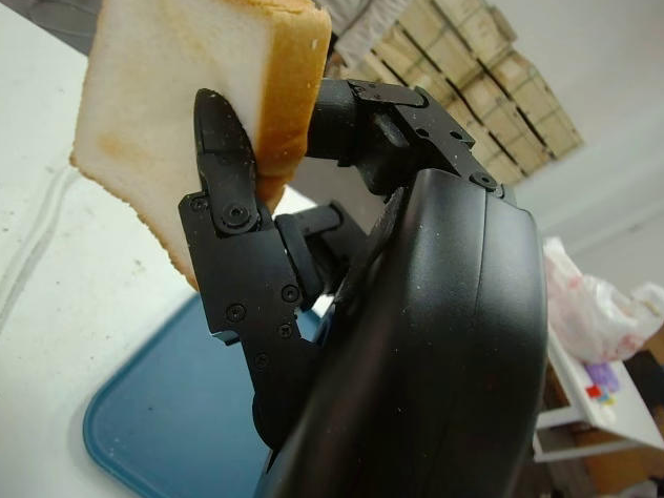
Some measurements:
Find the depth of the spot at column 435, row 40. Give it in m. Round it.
2.66 m

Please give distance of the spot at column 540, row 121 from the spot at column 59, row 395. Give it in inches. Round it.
137 in

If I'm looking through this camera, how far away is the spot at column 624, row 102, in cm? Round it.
273 cm

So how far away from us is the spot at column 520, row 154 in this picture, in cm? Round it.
306 cm

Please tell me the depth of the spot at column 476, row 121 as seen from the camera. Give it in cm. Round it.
296 cm

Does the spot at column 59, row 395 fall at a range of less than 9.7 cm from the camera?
No

